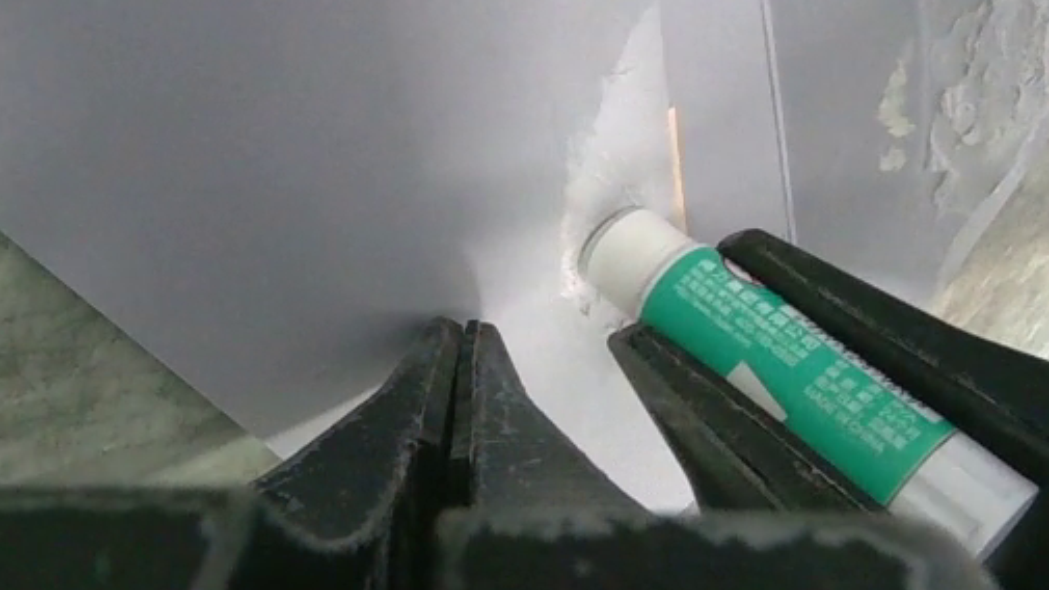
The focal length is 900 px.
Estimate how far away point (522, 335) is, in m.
0.166
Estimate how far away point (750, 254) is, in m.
0.150
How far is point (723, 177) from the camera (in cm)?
17.7
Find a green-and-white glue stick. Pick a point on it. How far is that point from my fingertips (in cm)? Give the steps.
Where the fingertips would meet: pixel (463, 337), depth ≈ 14.9 cm
Green-and-white glue stick: pixel (915, 464), depth ≈ 12.0 cm
Ahead = object depth − fingertip depth = 12.0 − 14.9 = -2.9 cm
Right of the fingertips ≈ 6.2 cm
Down from the fingertips ≈ 1.4 cm
Distance = √(ahead² + right² + down²) = √((-2.9)² + 6.2² + 1.4²) = 7.0 cm
